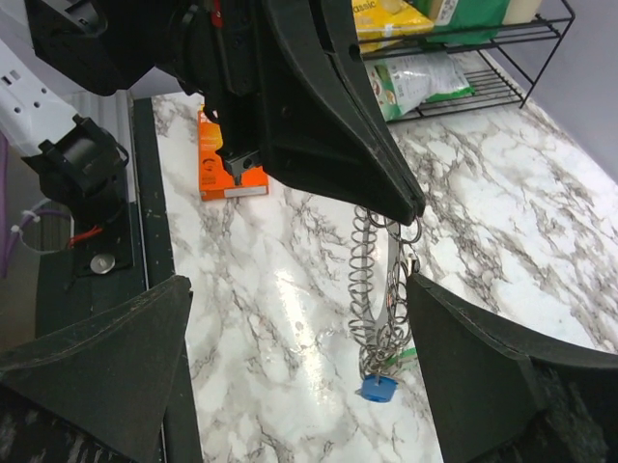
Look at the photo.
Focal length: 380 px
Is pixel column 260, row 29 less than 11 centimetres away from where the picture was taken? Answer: No.
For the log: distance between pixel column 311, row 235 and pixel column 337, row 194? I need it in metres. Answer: Roughly 0.33 metres.
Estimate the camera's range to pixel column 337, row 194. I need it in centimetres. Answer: Roughly 20 centimetres.
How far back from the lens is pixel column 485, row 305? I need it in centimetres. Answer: Roughly 49 centimetres.
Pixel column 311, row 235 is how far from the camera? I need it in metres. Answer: Roughly 0.53 metres.
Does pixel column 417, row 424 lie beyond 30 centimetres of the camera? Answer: Yes.
